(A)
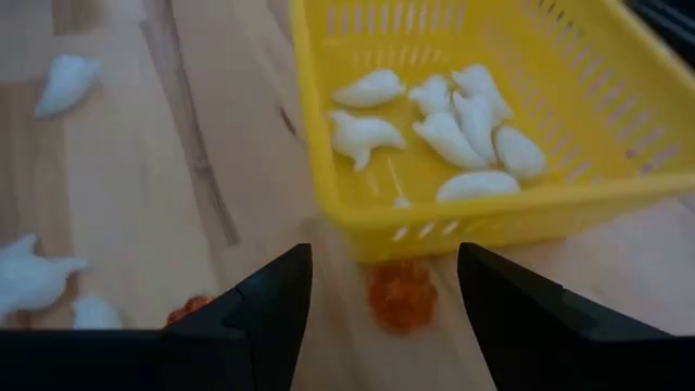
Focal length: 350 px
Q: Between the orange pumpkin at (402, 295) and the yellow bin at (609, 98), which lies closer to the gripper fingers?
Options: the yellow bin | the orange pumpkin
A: the orange pumpkin
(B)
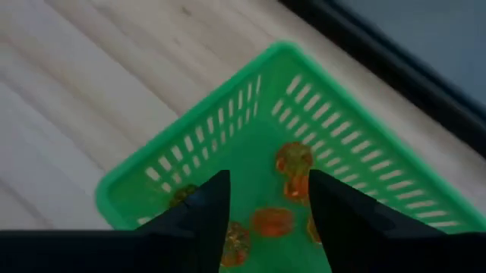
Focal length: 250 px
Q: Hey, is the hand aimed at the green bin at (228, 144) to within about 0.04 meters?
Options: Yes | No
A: Yes
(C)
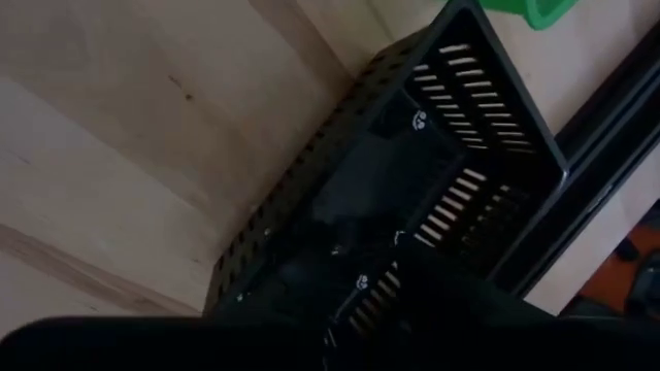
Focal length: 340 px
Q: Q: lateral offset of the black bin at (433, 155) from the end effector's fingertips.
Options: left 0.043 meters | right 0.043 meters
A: right 0.043 meters
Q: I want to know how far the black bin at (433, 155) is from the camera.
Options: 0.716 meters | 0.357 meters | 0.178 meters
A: 0.178 meters
